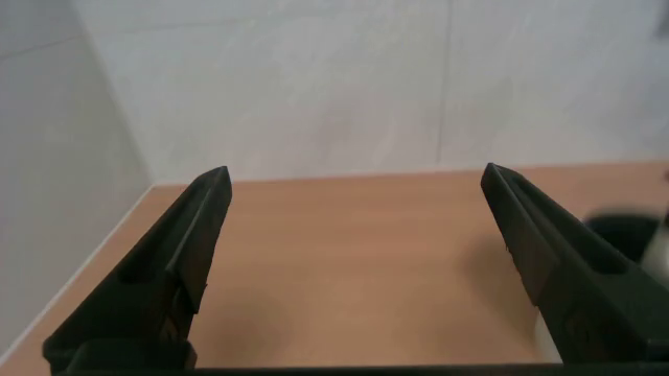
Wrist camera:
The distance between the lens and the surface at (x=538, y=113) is 835 millimetres.
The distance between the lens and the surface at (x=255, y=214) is 806 millimetres.
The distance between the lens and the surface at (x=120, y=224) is 811 millimetres.
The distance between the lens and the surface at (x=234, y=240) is 734 millimetres.
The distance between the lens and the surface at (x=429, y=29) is 720 millimetres.
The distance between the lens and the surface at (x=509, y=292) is 576 millimetres.
